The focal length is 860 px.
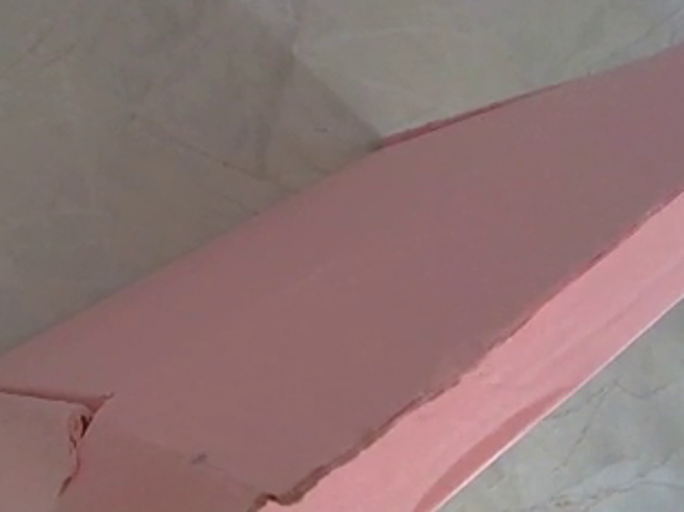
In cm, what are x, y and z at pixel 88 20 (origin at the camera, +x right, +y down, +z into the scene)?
(-6.6, -6.2, 21.7)

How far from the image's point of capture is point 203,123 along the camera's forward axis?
9.23 inches

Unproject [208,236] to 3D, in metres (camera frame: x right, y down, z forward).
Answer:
(-0.037, -0.005, 0.232)

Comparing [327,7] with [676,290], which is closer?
[676,290]

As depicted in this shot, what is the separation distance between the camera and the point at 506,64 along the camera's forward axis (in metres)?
0.308

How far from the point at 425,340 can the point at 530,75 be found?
23.9 centimetres

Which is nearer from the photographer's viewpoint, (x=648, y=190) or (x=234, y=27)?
(x=648, y=190)

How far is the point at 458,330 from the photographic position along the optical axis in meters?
0.093

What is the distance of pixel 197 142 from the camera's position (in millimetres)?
233

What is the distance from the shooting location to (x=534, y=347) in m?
0.150

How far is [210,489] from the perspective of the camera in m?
0.079

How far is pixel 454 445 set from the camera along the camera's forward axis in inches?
5.51

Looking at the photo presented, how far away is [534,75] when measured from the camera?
1.037 feet

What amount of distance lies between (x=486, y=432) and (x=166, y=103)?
0.425 ft

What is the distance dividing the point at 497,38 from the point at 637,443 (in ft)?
0.506

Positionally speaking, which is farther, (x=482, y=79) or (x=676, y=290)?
(x=482, y=79)

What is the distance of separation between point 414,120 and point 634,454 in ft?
0.489
